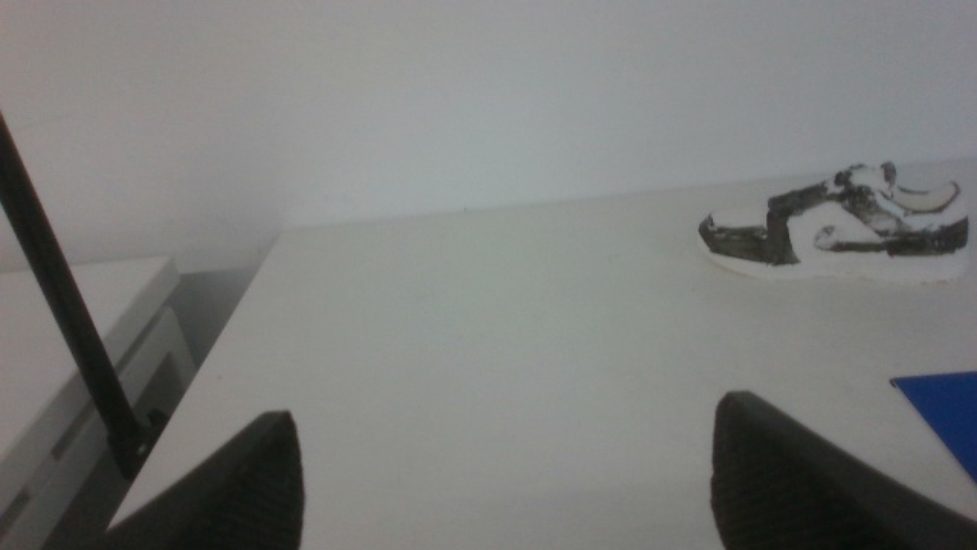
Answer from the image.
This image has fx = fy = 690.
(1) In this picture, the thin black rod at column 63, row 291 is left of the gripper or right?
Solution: Left!
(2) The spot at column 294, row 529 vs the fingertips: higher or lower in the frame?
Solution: Lower.
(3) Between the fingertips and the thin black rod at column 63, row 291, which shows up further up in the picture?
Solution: The thin black rod at column 63, row 291.
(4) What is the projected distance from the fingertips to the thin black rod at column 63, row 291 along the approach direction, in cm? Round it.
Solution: About 29 centimetres.
